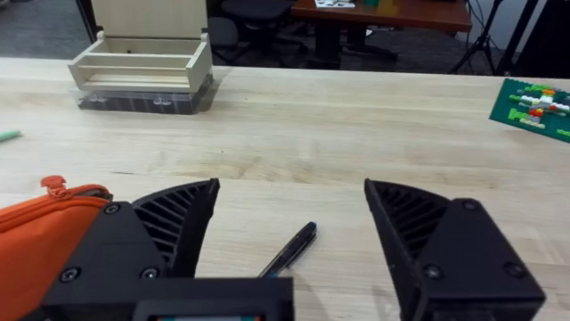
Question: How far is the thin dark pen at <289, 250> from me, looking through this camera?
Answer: 31.9 cm or so.

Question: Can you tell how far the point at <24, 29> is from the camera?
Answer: It's roughly 292.2 cm from the lens.

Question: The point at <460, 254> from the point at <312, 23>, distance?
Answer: I get 138.4 cm.

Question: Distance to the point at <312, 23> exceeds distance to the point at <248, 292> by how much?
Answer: Roughly 126.8 cm farther from the camera.

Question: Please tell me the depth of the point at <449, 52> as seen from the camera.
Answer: The depth is 281.1 cm.

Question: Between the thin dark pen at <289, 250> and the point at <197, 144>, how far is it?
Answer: 21.9 cm

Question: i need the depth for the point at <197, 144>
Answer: Maybe 45.8 cm.

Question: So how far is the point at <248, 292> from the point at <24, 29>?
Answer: About 386.7 cm apart.

